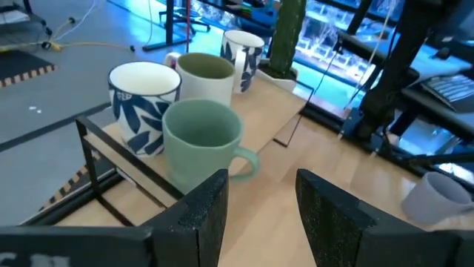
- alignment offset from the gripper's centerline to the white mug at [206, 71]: Left: 6.8 centimetres and up: 1.8 centimetres
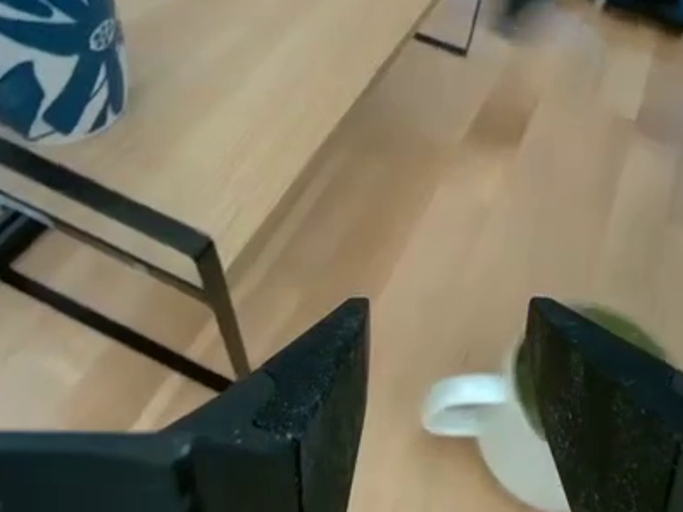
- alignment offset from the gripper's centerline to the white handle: Right: 2.6 centimetres and down: 13.1 centimetres
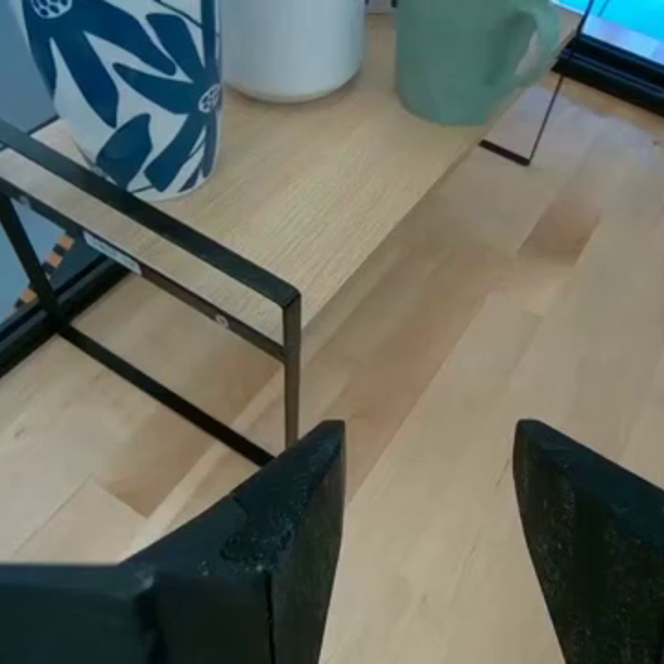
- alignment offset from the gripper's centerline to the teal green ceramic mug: Right: 3.8 centimetres and up: 9.9 centimetres
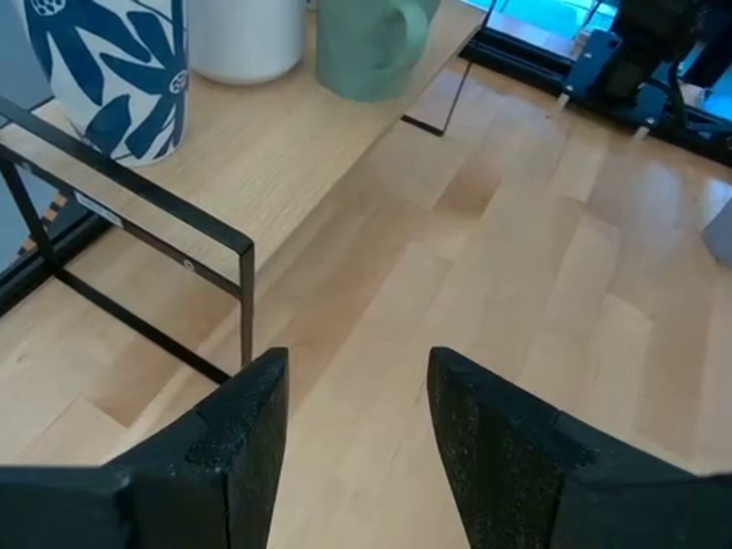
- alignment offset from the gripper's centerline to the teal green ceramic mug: Right: 2.8 centimetres and up: 9.7 centimetres
